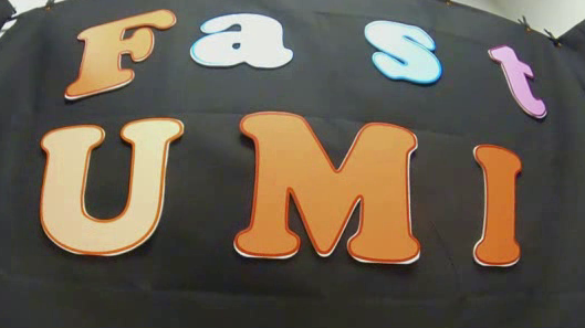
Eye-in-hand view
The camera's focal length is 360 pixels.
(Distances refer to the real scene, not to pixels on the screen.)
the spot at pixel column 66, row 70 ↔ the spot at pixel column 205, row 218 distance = 58.5 cm.
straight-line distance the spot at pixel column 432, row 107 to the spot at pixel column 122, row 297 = 83.0 cm.
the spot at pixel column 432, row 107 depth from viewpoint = 79.8 cm.
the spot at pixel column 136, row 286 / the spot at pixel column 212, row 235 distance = 18.7 cm.
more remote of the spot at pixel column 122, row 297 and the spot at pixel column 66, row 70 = The spot at pixel column 66, row 70.
